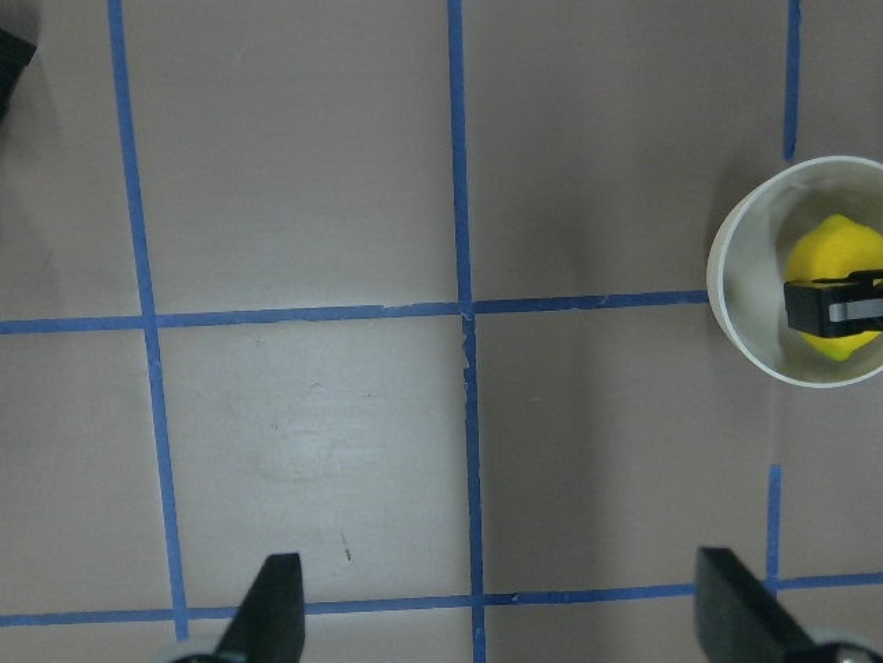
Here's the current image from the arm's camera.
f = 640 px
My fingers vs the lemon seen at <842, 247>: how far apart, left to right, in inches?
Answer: Right by 9.7 in
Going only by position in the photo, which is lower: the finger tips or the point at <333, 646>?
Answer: The point at <333, 646>
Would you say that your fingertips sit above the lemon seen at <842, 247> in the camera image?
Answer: No
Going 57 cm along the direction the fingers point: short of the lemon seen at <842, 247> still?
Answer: No
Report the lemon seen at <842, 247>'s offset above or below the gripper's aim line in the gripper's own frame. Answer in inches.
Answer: Up by 3.3 in
